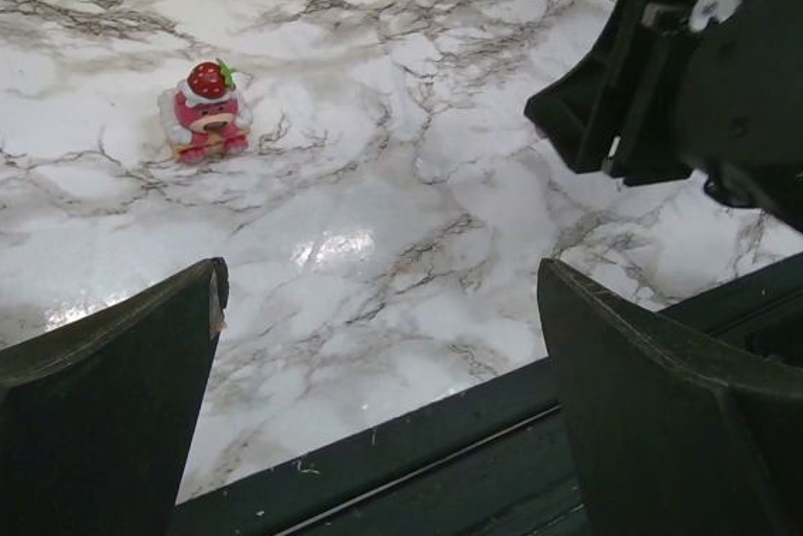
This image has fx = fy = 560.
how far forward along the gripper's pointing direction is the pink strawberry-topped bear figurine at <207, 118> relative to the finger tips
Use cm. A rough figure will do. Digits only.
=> 17
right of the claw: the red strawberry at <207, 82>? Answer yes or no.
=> no
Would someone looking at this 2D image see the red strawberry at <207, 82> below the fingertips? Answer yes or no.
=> no
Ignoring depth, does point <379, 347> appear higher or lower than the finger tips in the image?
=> lower
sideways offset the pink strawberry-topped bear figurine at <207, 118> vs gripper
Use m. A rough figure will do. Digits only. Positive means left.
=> 0.11
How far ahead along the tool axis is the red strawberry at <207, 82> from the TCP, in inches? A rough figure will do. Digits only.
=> 7
